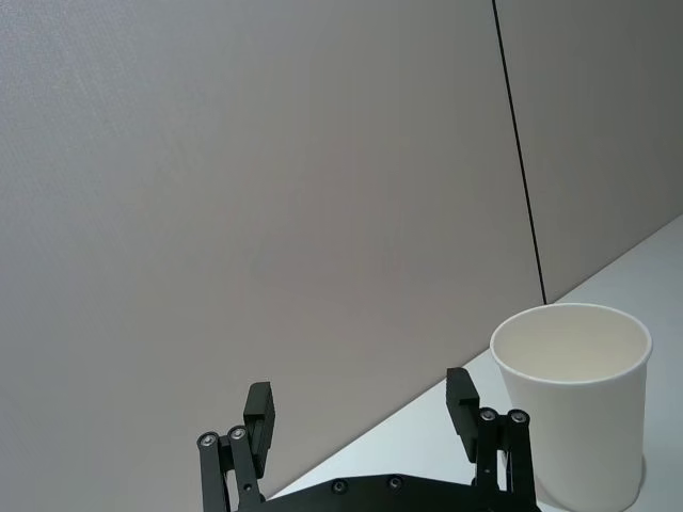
Out of point 656,224 and point 419,384, closest to the camera is point 419,384.
Seen from the camera, point 143,278 lies at a depth of 286 mm.
Taking depth into account, point 361,397 and point 143,278 are 216 mm apart.
Point 78,298 is at a depth of 268 mm.
The real-world distance between point 78,298 and point 656,224 is approximately 692 mm.
Of point 85,79 and point 435,378, the lower depth value goes to point 85,79.
The distance between the camera and point 361,397 comes out to 386 mm.
